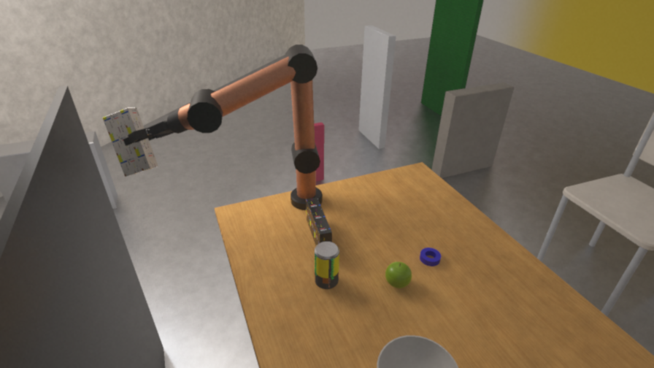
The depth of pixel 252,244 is 48.4 in.
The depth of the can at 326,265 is 40.4 in.
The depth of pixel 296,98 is 46.3 in.
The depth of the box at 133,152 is 46.5 in.
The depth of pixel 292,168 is 113.5 in.
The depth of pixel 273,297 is 41.7 in.
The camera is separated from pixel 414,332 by 38.2 in.
